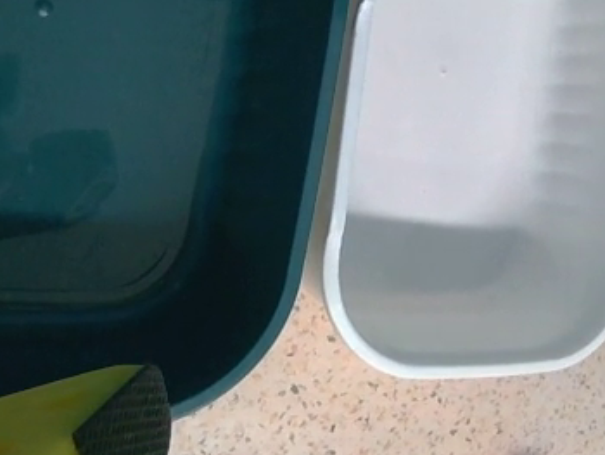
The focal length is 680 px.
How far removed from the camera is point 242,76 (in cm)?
26.0

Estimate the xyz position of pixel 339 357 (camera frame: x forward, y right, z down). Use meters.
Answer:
(0.312, 0.018, 0.058)

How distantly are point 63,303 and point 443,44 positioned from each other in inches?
7.61

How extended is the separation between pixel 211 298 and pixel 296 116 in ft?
0.24

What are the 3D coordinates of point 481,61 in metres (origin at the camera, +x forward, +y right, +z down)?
(0.314, 0.087, -0.080)

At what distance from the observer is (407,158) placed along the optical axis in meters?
0.31

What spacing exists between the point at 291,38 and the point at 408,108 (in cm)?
9.1

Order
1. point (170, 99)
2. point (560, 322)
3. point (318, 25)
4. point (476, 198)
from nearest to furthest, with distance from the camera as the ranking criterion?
point (318, 25) → point (170, 99) → point (560, 322) → point (476, 198)

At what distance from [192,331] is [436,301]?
0.436 ft

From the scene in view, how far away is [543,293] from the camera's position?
0.30m

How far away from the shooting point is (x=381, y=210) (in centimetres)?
30.5

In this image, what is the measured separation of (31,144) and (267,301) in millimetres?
99

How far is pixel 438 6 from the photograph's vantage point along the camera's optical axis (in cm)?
29.9

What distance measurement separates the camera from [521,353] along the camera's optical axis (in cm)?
27.7

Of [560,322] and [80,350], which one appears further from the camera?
[560,322]

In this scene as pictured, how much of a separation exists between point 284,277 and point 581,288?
0.15 meters

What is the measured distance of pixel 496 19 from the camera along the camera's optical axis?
12.29 inches

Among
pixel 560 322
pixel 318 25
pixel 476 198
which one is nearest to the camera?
pixel 318 25

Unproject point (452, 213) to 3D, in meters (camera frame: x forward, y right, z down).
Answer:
(0.322, 0.073, -0.007)

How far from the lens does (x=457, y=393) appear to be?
34.5 cm

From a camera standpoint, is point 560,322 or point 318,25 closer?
point 318,25

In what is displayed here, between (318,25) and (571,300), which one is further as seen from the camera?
(571,300)

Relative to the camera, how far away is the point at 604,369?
1.285 feet
